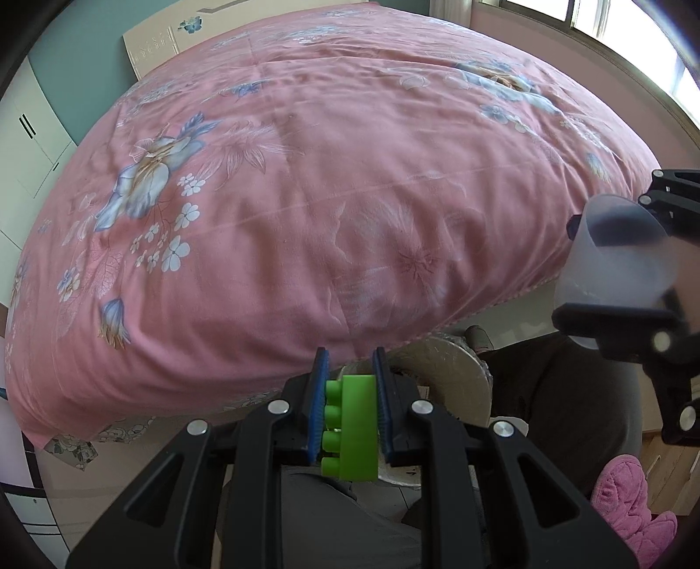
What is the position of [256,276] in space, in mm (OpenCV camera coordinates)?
(-73, -11, 194)

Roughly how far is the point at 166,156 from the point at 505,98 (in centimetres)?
50.4

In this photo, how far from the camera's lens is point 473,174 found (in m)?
0.21

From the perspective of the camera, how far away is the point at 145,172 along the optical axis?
269 millimetres

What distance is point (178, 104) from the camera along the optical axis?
37.4cm

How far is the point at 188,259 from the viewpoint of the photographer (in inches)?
7.50

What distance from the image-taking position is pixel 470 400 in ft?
1.36

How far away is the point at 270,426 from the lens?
2.68 inches

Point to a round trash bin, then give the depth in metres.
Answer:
(454,380), 0.465 metres

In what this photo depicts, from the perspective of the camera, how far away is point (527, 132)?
23.5 centimetres

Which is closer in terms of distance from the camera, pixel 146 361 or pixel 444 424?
pixel 444 424

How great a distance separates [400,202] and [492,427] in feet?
0.58

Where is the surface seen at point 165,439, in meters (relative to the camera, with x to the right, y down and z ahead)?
(-0.603, 0.477, 0.604)

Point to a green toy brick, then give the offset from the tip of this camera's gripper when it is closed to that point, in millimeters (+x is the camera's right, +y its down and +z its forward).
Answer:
(351, 426), offset (0, 15, -41)

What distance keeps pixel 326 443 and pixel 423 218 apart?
17.7 cm

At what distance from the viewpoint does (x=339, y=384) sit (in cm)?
10.2

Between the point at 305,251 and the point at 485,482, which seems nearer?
the point at 485,482

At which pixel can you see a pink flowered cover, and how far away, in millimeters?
(327, 174), 210 millimeters

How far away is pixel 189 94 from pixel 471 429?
0.70 meters

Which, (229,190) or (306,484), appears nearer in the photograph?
(229,190)

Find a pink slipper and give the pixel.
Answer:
[629,504]
